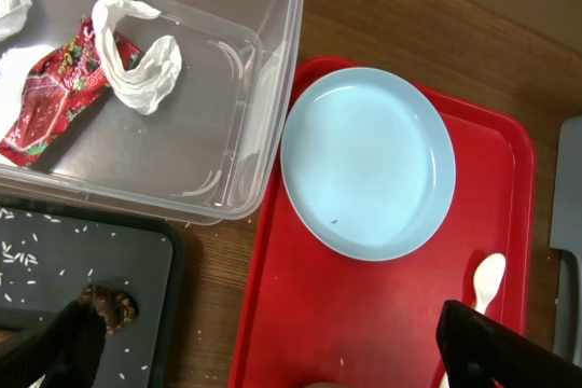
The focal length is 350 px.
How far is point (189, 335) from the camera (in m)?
0.29
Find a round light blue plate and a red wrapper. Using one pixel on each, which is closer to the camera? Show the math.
Round light blue plate: pixel (368, 156), depth ≈ 34.9 cm
Red wrapper: pixel (66, 84), depth ≈ 27.1 cm
Depths: 27.1 < 34.9
Answer: red wrapper
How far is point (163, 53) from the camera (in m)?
0.29
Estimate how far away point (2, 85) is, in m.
0.27
